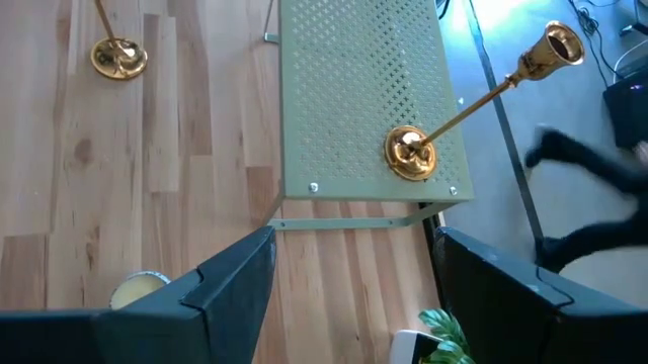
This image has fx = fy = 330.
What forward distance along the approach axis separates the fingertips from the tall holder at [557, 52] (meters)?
Roughly 0.132 m

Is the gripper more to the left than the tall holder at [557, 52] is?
Yes

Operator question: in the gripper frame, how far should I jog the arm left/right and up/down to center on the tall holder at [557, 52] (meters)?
Right 0.136 m; up 0.061 m

